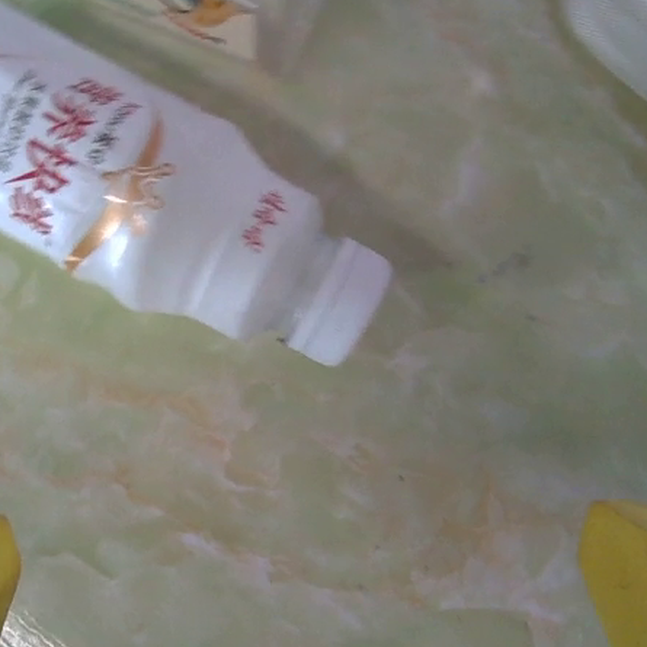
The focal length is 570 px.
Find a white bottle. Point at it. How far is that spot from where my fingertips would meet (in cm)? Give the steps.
Where the fingertips would meet: at (296, 535), depth ~ 9.3 cm
White bottle: at (134, 188), depth ~ 15.5 cm
Forward = object depth - fingertip depth = 15.5 - 9.3 = 6.2 cm
Right of the fingertips ~ -4.3 cm
Down from the fingertips ~ -7.1 cm
Total distance = sqrt(forward**2 + right**2 + down**2) = sqrt(6.2**2 + (-4.3)**2 + (-7.1)**2) = 10.4 cm
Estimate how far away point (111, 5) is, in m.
0.227
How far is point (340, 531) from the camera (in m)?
0.207
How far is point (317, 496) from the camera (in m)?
0.208
